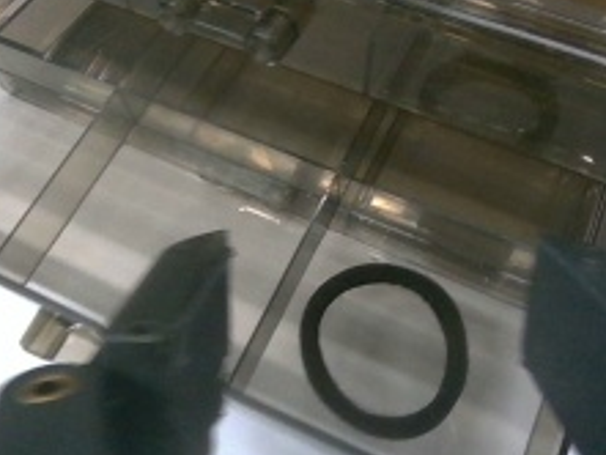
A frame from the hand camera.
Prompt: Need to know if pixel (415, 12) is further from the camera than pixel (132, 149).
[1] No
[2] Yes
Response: [1] No

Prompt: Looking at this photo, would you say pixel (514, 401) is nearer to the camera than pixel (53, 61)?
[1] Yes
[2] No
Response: [1] Yes

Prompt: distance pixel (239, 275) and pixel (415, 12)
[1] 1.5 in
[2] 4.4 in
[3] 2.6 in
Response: [2] 4.4 in

